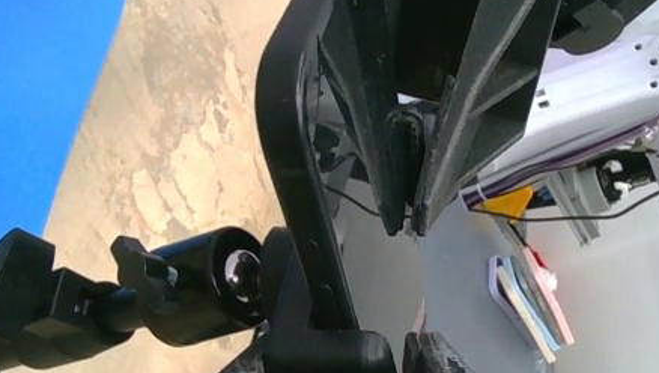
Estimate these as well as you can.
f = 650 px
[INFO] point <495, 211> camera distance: 950 mm.
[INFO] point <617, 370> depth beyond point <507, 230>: 1668 mm.
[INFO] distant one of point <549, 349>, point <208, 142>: Point <549, 349>.
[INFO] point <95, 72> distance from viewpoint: 438 mm.
